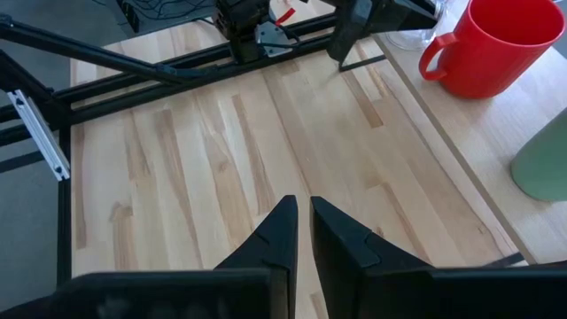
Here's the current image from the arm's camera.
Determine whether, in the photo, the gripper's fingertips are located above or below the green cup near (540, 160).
In the photo, the gripper's fingertips are below the green cup near (540, 160).
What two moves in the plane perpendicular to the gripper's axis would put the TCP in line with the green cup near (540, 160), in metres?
You'd move 0.221m to the right and 0.035m down.
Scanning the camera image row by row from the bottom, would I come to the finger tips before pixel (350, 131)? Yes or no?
Yes.
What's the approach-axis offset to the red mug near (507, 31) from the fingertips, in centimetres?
Close to 25.1cm.
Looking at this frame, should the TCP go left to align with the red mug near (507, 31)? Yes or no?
No.
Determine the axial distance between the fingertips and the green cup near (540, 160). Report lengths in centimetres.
Still 14.3cm.
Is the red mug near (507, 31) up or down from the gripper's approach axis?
You'd move up.
